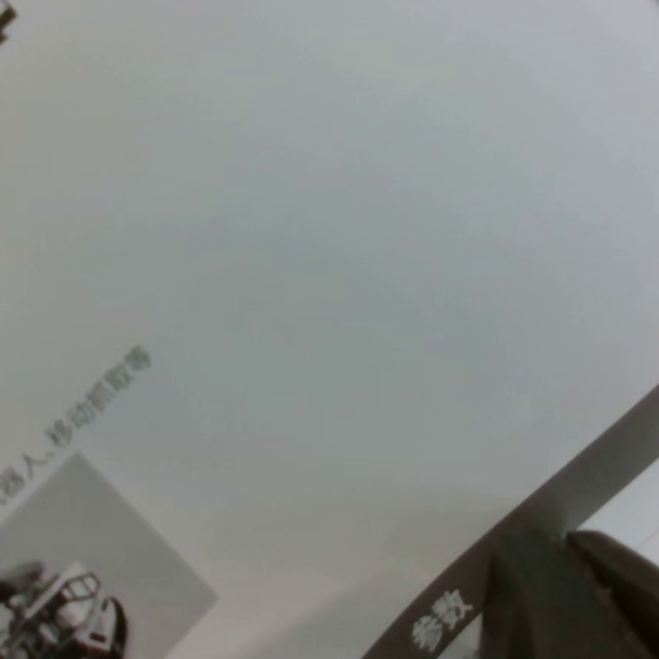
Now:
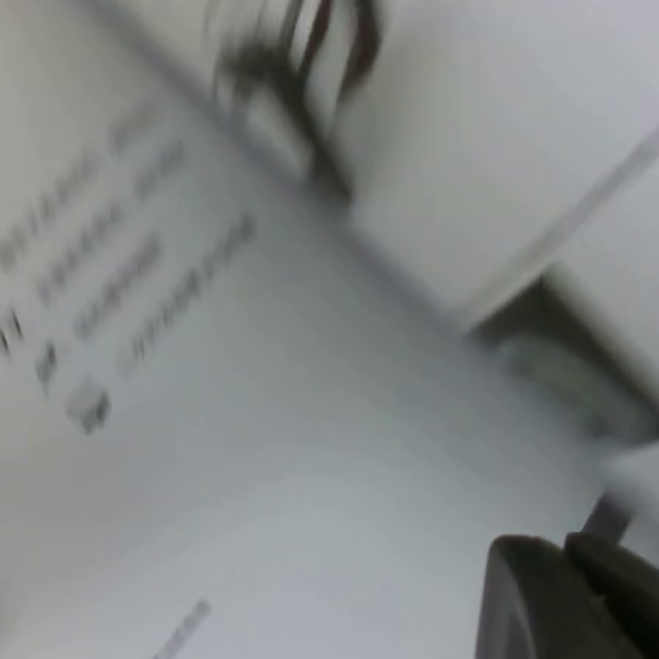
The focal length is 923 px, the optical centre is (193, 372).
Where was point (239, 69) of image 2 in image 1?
out of view
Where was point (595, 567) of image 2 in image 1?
on the gripper
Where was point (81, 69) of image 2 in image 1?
out of view
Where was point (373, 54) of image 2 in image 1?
out of view
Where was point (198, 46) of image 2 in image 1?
out of view
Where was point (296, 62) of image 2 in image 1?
out of view
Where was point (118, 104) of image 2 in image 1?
out of view
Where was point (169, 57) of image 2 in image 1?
out of view
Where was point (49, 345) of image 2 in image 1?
out of view
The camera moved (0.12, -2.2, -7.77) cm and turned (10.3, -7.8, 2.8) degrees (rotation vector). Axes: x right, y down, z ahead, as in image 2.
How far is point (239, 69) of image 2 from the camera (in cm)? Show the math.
Same point in image 1: out of view, so can't triangulate
Depth ≈ 20.3 cm
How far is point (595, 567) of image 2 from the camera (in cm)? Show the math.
Same point in image 1: it moves with the camera, so can't triangulate
Depth ≈ 10.0 cm
